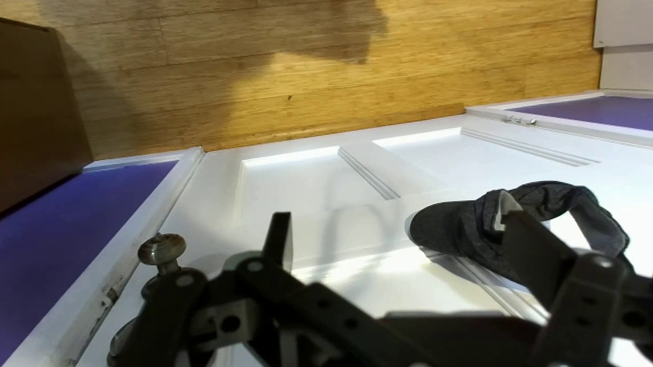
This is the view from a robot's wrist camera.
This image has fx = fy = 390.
Operator: Which is closest to the camera between the spot at pixel (592,13) and the spot at pixel (499,260)?
Robot: The spot at pixel (499,260)
Operator: What distance separates the spot at pixel (499,260) from the spot at pixel (268,170)?
Robot: 0.72 m
Operator: If I drew a straight line from the spot at pixel (295,160) to the spot at pixel (502,34), how long would it be?
Robot: 0.89 m
Operator: What distance is there between the spot at pixel (376,15) and the spot at pixel (592,13)?
Robot: 0.81 m
Operator: Give me the range from the camera to the spot at pixel (502,34).
Robot: 1.39 m
